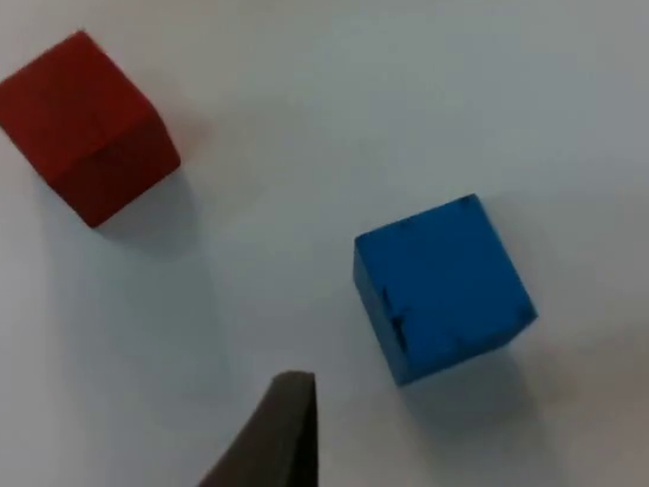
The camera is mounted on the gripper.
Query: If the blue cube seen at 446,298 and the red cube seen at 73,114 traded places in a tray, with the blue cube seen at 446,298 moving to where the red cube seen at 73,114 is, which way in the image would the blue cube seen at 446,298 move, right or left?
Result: left
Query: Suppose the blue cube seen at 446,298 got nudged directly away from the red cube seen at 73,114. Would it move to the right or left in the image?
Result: right
